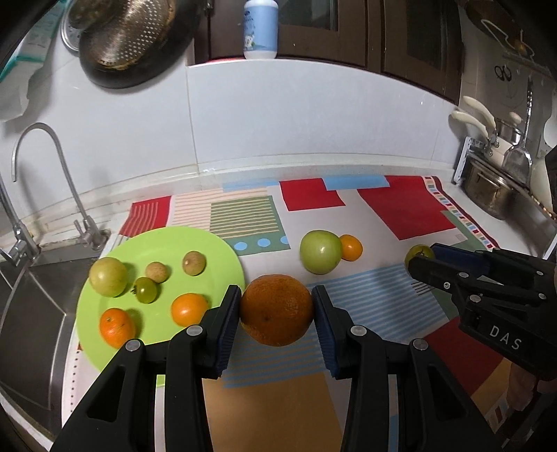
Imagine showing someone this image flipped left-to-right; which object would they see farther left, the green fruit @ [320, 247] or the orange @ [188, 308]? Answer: The green fruit.
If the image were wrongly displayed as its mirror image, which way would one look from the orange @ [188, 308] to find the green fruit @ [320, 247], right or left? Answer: Left.
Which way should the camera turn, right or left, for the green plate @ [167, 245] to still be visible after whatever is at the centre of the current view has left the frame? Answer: Left.
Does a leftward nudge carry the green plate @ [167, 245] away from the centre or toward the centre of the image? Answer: Away from the centre.
